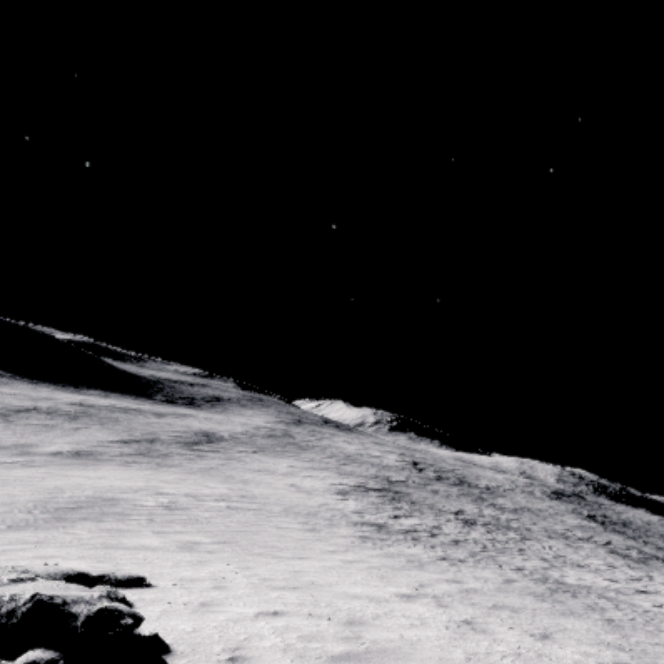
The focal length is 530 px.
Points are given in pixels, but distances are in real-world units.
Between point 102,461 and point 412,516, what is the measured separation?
20.5 m

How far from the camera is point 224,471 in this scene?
38541 millimetres

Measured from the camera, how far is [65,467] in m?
29.9

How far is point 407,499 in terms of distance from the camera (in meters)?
43.6

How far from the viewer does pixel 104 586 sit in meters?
7.69

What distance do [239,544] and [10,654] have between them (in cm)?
1062

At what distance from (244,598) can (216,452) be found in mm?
40587

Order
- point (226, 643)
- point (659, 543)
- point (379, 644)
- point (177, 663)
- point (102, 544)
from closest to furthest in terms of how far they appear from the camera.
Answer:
1. point (177, 663)
2. point (226, 643)
3. point (379, 644)
4. point (102, 544)
5. point (659, 543)

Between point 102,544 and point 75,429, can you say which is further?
point 75,429

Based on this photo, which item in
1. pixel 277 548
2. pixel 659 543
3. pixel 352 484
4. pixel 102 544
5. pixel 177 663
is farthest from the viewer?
pixel 659 543

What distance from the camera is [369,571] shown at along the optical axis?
13.3m

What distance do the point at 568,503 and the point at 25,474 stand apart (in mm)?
66190

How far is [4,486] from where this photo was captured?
74.2ft

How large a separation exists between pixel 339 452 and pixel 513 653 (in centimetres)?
6252

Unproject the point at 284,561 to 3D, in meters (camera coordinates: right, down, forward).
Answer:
(-1.25, 5.73, 13.13)

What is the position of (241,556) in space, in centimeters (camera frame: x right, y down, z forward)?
(-232, 562, 1304)

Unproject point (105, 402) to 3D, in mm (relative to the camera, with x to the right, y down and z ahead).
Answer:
(-31581, 10215, 71090)

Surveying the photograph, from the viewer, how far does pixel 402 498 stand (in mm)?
43956

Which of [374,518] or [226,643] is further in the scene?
[374,518]

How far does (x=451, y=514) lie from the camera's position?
132ft

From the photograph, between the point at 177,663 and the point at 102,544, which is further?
the point at 102,544

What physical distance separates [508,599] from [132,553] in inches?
333

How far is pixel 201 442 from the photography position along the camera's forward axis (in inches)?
2038
